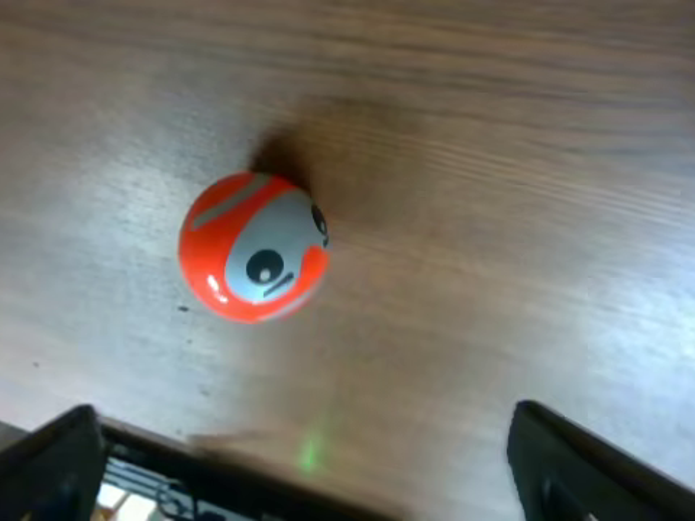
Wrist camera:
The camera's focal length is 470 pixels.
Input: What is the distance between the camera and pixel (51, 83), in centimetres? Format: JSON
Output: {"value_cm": 20.0}
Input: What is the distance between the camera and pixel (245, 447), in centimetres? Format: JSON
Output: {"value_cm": 33.6}
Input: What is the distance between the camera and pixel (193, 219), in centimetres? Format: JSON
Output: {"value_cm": 16.6}
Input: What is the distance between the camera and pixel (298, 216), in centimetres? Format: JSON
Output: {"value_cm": 16.3}
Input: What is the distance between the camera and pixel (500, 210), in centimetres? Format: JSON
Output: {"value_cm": 18.8}
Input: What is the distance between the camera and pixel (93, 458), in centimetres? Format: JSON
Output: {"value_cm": 8.7}
